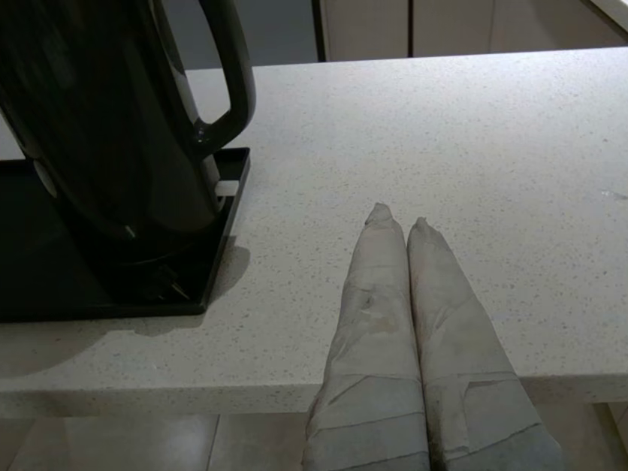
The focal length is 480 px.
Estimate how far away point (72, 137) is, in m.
0.33
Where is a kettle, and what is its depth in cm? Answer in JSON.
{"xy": [76, 61], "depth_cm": 29.7}
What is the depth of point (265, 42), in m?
1.84
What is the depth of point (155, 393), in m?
0.33
